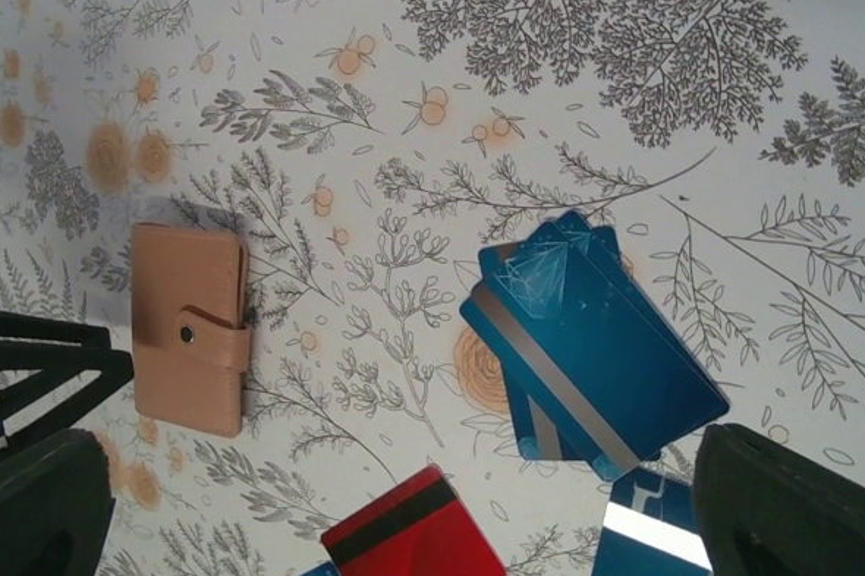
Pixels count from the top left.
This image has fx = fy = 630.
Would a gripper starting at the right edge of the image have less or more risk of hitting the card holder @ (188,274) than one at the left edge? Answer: Less
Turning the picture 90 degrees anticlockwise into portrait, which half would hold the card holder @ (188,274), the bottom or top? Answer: Bottom
